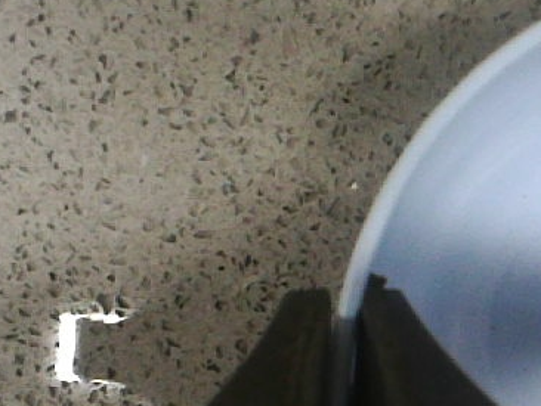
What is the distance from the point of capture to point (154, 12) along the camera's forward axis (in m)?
0.165

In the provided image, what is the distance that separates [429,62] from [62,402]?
0.363ft

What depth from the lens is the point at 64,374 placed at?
0.166 metres

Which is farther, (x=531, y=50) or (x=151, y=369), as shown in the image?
(x=151, y=369)

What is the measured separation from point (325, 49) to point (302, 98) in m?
0.012

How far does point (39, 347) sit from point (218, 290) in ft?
0.132

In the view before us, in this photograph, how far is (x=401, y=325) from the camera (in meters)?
0.105

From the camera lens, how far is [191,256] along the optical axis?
0.541 ft

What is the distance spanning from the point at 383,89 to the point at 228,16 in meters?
0.039

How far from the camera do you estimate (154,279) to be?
16.5 centimetres

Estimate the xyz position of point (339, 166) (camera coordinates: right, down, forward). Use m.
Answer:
(0.016, -0.008, 0.164)

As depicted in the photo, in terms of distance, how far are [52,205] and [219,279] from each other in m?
0.040

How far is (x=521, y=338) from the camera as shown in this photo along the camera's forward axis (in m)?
0.161

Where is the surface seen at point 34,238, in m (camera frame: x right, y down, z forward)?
(-0.051, 0.008, 0.166)

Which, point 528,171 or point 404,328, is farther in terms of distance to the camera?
point 528,171

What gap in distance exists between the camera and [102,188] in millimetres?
165

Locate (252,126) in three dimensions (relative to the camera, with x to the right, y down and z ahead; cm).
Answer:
(-0.4, -1.7, 16.4)

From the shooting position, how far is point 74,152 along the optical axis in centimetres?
16.6

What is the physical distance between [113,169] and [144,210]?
11 mm

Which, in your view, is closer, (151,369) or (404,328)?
(404,328)

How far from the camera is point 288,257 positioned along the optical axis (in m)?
0.164
